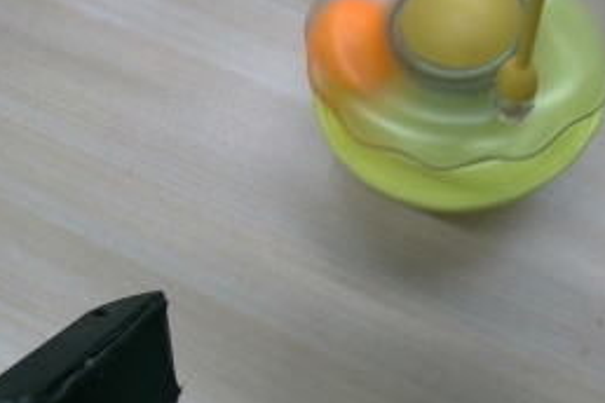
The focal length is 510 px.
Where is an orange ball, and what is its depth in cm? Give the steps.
Position in the image: (348, 48)
Opposite edges: (308, 50), (387, 40)
Apparent size = sqrt((387 - 308)^2 + (50 - 40)^2) = 80 px
Real size ≈ 2.2 cm
Depth = focal length * real size / apparent size = 510 * 2.2 / 80 = 14.0 cm
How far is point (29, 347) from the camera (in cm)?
17.1
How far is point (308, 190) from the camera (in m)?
0.18
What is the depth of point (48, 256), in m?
0.18
